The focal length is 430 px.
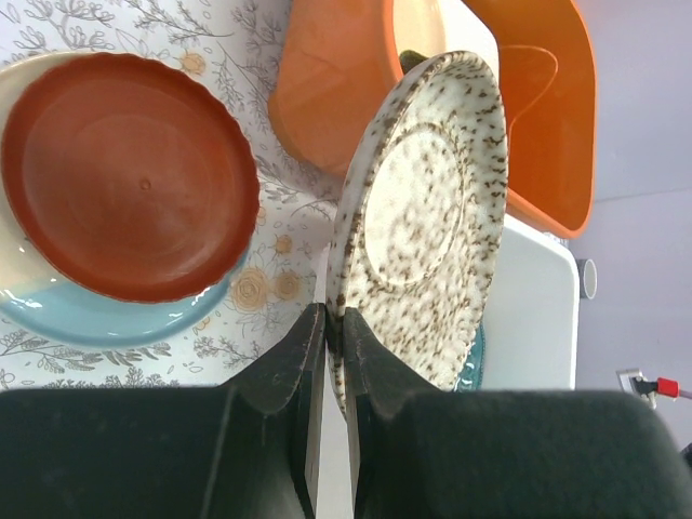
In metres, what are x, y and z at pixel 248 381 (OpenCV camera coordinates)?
(-0.017, 0.023, 0.082)

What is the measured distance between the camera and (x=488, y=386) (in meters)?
0.497

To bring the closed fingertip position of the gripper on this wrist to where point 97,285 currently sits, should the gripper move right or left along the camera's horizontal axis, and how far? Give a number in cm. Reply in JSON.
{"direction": "left", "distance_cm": 15.7}

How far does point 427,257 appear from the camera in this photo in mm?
175

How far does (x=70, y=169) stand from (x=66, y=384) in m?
0.144

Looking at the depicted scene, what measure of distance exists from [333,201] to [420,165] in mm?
298

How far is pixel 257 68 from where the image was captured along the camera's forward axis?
1.289 ft

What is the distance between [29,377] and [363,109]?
286 millimetres

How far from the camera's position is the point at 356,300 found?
0.502 ft

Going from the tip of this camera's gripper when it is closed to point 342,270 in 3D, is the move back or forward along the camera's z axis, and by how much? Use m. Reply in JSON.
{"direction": "back", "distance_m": 0.021}

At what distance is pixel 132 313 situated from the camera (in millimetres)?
310

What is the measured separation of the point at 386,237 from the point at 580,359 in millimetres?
882

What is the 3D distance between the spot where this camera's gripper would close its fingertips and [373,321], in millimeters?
22

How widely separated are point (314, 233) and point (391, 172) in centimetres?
28.8

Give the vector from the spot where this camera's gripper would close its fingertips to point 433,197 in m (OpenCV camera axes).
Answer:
(0.039, -0.044, 0.017)

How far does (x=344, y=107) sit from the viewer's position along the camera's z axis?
0.317m

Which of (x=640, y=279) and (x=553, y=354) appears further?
(x=640, y=279)

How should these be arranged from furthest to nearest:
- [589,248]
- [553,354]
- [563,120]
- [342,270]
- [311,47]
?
[589,248], [563,120], [553,354], [311,47], [342,270]

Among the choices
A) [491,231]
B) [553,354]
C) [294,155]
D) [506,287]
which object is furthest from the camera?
[506,287]

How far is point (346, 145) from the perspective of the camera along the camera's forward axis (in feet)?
1.141

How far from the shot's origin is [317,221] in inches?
17.15

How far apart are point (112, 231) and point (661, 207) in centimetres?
97.2

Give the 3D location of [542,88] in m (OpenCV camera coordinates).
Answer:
(0.270, -0.231, 0.553)

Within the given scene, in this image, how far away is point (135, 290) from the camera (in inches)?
11.68

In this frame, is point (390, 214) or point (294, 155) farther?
point (294, 155)

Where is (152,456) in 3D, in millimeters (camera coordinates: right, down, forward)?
(-13, 14, 31)

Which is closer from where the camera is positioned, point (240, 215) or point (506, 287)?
point (240, 215)
